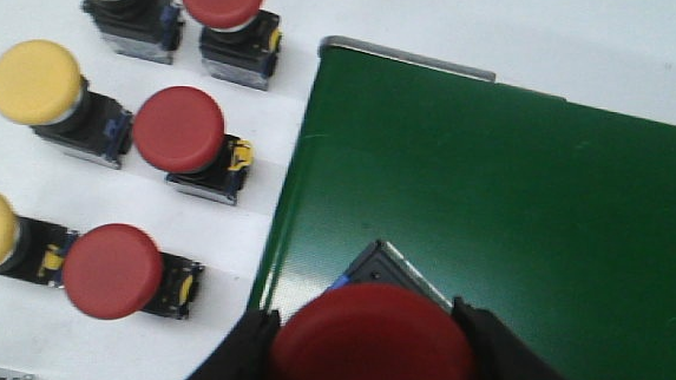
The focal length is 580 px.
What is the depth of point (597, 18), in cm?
34.2
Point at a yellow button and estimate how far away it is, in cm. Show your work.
Position in the image: (35, 77)
Edge pixels: (35, 40), (35, 124)
Size in the image = 124 − 40 = 84 px
Real size ≈ 3.7 cm
Depth = focal length × real size ÷ size in the image = 580 × 3.7 ÷ 84 = 25.5 cm
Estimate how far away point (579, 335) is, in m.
0.235
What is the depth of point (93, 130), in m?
0.280
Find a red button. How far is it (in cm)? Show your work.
Position in the image: (115, 264)
Edge pixels: (91, 230), (132, 311)
Size in the image = √((132 − 91)² + (311 − 230)²) = 91 px
Real size ≈ 3.7 cm
Depth = focal length × real size ÷ size in the image = 580 × 3.7 ÷ 91 = 23.6 cm
